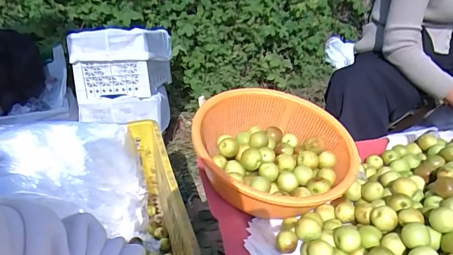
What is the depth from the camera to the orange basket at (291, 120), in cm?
63.5
